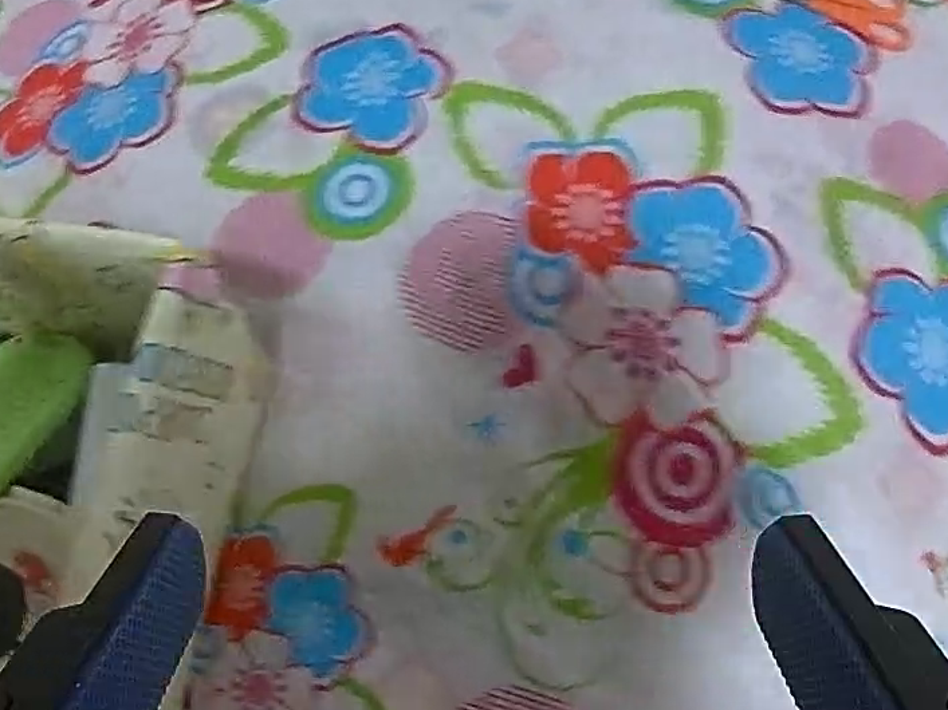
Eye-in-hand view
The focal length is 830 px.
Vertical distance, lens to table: 30 centimeters
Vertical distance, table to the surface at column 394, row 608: 0 centimeters
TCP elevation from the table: 16 centimeters
